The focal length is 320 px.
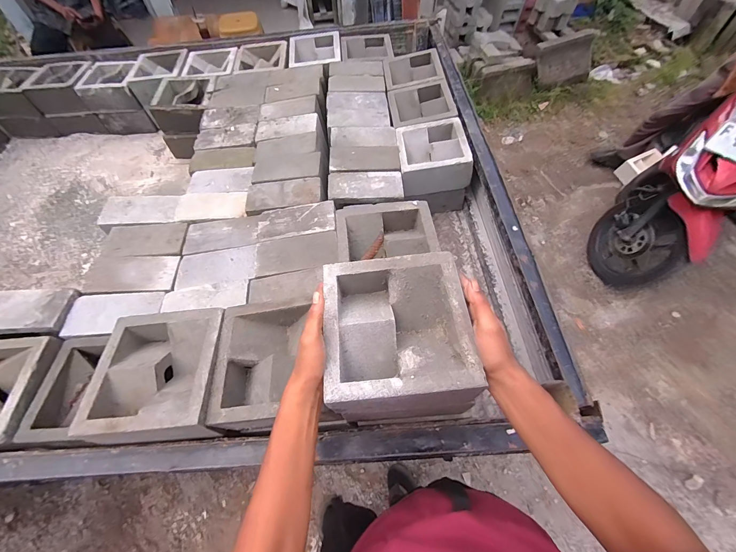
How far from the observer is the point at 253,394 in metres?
0.530

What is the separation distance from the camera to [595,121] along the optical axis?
2.134 meters

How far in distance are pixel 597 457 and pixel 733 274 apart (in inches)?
82.12

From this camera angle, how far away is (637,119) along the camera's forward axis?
2.040 meters

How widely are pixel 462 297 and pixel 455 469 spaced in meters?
1.125

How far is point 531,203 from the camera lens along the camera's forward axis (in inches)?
75.59

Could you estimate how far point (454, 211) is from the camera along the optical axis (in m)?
1.016

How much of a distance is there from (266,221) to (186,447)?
0.503 m

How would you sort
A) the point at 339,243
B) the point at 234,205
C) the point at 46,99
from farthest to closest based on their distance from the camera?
the point at 46,99 → the point at 234,205 → the point at 339,243

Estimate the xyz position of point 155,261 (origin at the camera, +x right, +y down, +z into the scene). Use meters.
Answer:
(-0.515, -0.034, 0.769)

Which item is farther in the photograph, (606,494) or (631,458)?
(631,458)

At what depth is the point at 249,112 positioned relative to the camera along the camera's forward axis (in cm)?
104.9

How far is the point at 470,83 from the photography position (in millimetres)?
2158

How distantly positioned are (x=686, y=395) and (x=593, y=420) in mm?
1339

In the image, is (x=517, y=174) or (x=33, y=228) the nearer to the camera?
(x=33, y=228)

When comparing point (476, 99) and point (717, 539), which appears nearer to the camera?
point (717, 539)

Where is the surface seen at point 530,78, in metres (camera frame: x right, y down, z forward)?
(1.080, -1.318, 2.110)

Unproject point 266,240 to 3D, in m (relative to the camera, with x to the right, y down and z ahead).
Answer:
(-0.243, -0.085, 0.762)

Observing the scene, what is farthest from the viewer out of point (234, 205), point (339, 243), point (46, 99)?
point (46, 99)

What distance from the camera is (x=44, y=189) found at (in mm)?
1159

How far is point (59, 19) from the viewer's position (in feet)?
6.078

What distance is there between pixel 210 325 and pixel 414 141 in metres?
0.746

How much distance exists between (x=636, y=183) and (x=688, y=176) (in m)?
0.267
